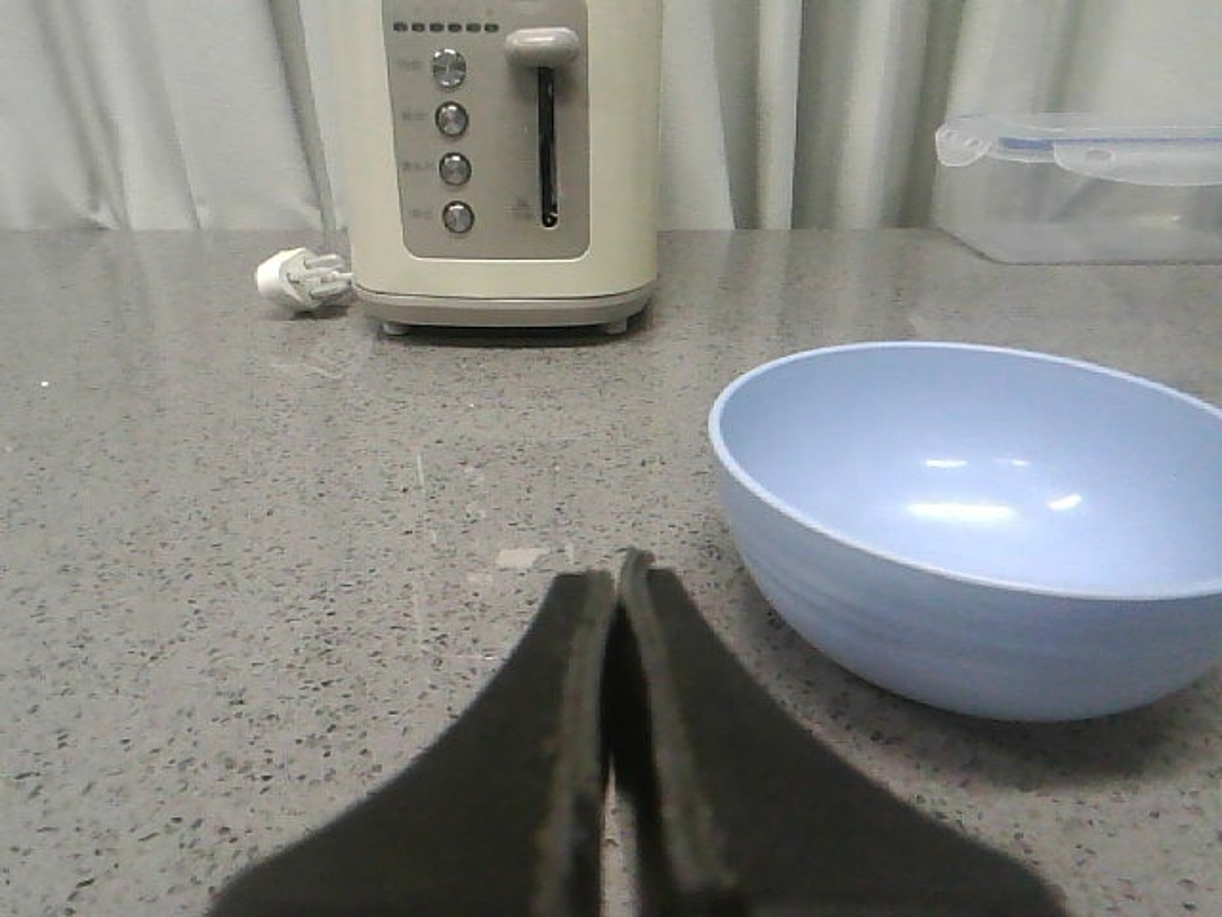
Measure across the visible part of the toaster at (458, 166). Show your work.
Physical span ≈ 13.8 cm
Edge pixels: (346, 166), (657, 166)
Span in pixels = 657 − 346 = 311 px
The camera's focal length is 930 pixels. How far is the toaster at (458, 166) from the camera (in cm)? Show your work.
Depth = focal length × physical span ÷ span in pixels = 930 × 13.8 ÷ 311 = 41.3 cm
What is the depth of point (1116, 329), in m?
0.475
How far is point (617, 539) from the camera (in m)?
0.290
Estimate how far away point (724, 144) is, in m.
0.672
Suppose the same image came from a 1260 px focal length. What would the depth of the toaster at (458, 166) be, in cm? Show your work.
Depth = focal length × physical span ÷ span in pixels = 1260 × 13.8 ÷ 311 = 55.9 cm
